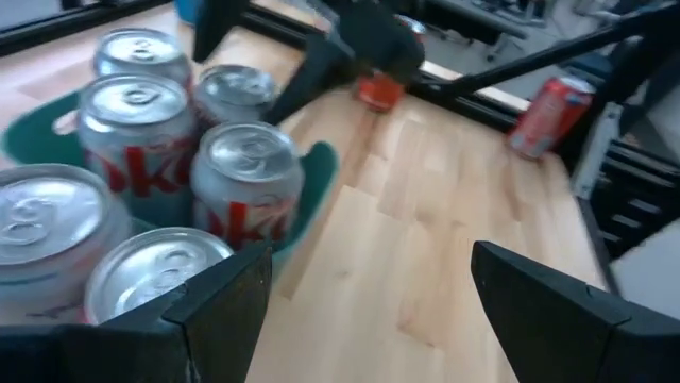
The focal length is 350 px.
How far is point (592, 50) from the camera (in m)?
0.489
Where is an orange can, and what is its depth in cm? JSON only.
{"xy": [378, 89], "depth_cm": 49.5}
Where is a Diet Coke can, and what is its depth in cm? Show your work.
Pixel: (247, 169)
Edges: (192, 189), (303, 182)
Apparent size = √((303 − 192)² + (189 − 182)²) = 111 px
Actual size ≈ 6.1 cm
Depth = focal length × actual size / apparent size = 350 × 6.1 / 111 = 19.2 cm
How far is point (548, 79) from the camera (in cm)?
49.0
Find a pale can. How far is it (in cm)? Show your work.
Pixel: (235, 90)
Edges: (194, 101), (275, 86)
Apparent size = √((275 − 194)² + (101 − 86)²) = 82 px
Actual size ≈ 5.6 cm
Depth = focal length × actual size / apparent size = 350 × 5.6 / 82 = 23.9 cm
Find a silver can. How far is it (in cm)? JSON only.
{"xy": [164, 255], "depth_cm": 14.2}
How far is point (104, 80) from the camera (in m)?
0.203
